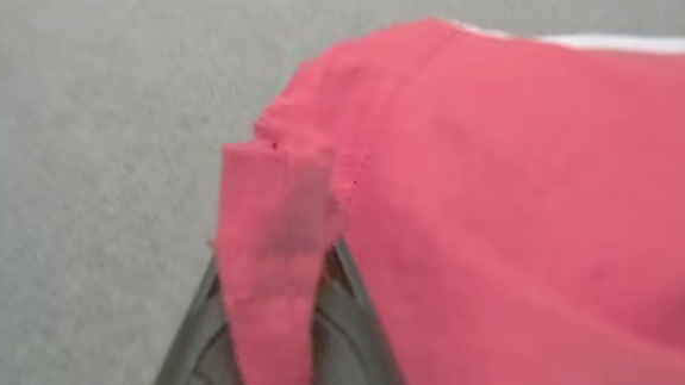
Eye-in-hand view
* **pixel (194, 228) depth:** 7.5 inches
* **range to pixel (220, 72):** 9.3 inches
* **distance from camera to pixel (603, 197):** 6.7 inches
